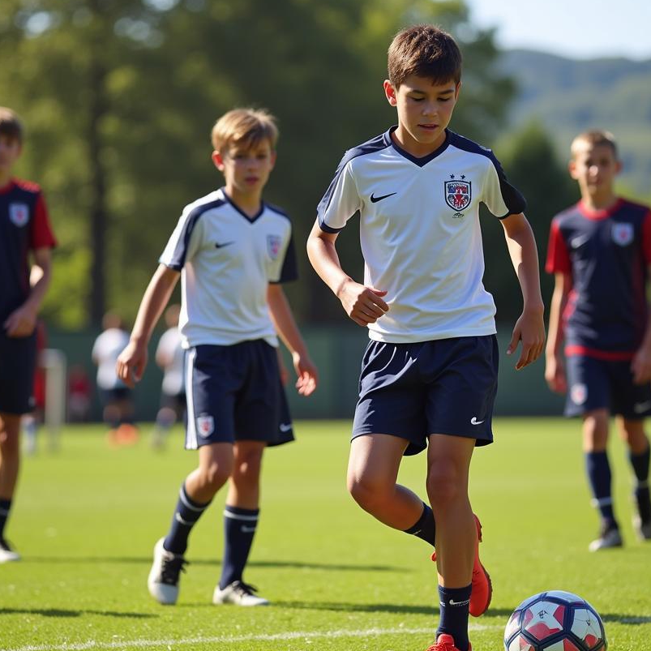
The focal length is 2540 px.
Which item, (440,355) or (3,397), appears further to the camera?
(3,397)

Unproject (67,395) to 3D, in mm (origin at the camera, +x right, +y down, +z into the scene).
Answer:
(-6759, 1828, 66571)

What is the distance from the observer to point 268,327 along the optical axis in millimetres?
13071

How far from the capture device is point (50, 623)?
11.3 meters

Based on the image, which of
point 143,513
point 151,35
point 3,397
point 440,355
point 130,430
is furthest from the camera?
point 151,35

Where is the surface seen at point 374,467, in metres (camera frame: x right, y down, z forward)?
(0.18, 0.52, 9.37)

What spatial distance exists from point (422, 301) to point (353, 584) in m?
4.43

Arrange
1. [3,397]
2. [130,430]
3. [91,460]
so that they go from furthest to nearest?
[130,430]
[91,460]
[3,397]

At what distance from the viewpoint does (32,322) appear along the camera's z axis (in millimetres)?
15464

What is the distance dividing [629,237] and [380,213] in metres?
7.65

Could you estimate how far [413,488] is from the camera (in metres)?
26.5

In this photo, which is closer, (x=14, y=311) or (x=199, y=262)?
(x=199, y=262)

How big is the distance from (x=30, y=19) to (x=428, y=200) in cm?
6800

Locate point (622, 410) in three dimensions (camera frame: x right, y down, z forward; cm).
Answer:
(201, 58, 1723)

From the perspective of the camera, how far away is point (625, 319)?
17107 millimetres

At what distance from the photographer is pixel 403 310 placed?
9.63 metres

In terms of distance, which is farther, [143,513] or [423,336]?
[143,513]

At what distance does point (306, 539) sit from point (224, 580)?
5893 mm

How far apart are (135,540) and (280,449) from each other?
25.6 metres

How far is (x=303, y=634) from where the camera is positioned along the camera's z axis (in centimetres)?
1070

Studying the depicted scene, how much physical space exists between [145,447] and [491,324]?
118 feet

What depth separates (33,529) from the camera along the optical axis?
65.1ft

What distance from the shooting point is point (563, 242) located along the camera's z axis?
1751 cm
